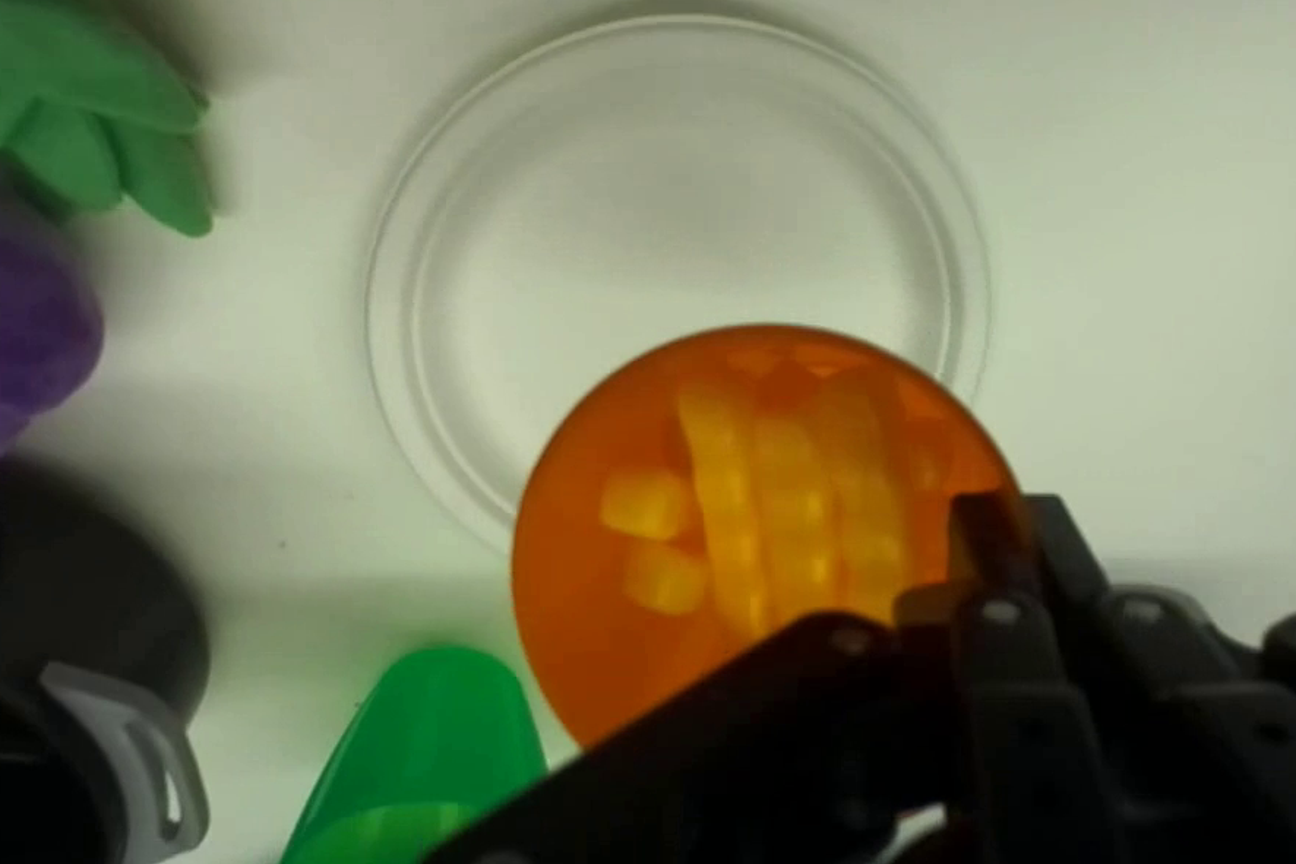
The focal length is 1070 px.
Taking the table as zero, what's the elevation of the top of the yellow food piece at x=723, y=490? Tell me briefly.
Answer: Its top is 15.0 cm up.
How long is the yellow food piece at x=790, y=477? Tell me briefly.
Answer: Somewhere around 1.9 cm.
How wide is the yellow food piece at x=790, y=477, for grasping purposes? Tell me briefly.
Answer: Roughly 1.2 cm.
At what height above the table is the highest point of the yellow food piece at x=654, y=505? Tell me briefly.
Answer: Its top is 14.8 cm up.
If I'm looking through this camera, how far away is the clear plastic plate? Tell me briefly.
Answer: 29.5 cm or so.
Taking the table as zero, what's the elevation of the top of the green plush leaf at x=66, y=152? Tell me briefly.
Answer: It reaches 2.3 cm.
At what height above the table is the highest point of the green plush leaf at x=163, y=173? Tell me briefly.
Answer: It reaches 2.0 cm.
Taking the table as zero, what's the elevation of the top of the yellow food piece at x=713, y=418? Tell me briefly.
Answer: Its top is 14.6 cm up.
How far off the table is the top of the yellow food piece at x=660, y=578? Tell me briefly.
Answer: Its top is 15.3 cm up.
